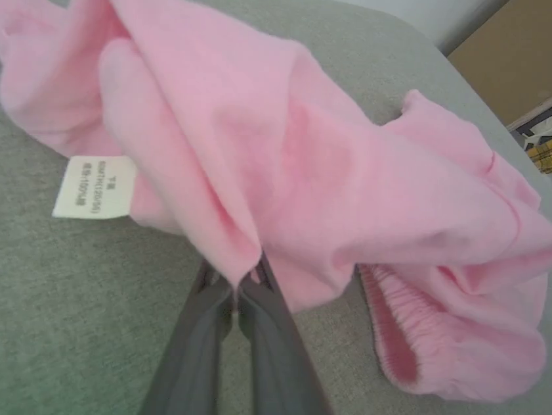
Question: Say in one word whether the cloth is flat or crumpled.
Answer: Crumpled

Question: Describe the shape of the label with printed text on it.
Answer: The label is roughly rectangular.

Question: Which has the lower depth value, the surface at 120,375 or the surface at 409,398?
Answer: surface at 120,375

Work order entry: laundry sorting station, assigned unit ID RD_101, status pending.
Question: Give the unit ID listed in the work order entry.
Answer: The unit ID listed is RD_101.

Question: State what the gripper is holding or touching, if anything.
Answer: The gripper's tips are pinching a fold of soft pink fabric.

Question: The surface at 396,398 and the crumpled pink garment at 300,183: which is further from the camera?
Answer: surface at 396,398

